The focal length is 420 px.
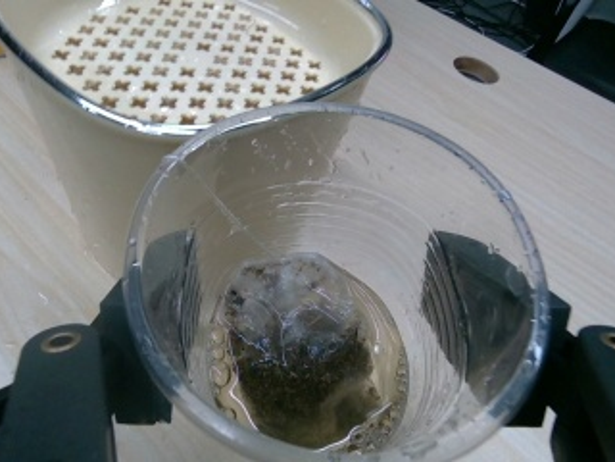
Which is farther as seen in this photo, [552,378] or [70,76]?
[70,76]

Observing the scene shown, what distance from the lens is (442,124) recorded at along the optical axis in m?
0.378

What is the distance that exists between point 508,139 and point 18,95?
1.323 feet

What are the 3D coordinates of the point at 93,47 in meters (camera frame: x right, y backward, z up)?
(-0.093, -0.173, 0.080)

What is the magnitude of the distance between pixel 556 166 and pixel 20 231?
41.2 cm

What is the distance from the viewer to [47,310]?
20.4 cm

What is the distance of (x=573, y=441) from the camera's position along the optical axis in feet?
0.222

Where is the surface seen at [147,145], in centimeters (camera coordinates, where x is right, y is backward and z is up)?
(-4.9, -12.4, 2.6)

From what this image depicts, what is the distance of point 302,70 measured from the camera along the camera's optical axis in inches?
7.64

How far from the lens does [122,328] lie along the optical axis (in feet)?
0.224

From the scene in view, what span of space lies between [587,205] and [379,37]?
10.64 inches

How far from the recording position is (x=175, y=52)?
183 mm

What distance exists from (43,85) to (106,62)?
54 mm

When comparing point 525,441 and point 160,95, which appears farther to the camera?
point 525,441

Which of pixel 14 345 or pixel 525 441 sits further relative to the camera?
pixel 525 441

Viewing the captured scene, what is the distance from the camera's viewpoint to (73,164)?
5.96 inches

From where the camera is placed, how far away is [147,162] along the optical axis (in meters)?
0.132
